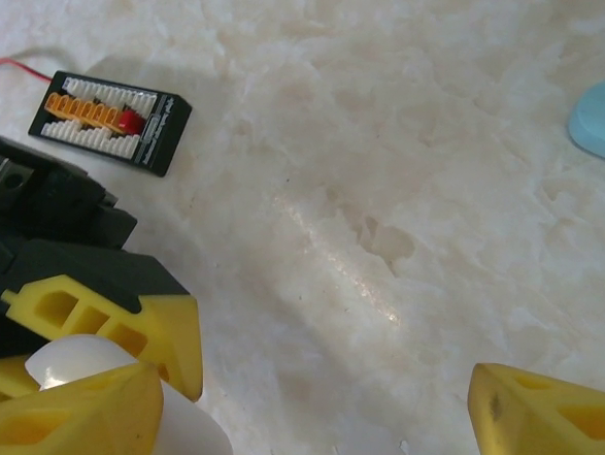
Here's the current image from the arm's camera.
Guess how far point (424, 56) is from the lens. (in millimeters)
roughly 300 millimetres
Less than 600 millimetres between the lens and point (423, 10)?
yes
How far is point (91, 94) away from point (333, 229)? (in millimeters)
roughly 251 millimetres
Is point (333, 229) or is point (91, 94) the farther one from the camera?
point (91, 94)
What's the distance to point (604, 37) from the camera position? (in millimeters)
roughly 267 millimetres
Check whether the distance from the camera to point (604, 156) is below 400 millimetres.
yes
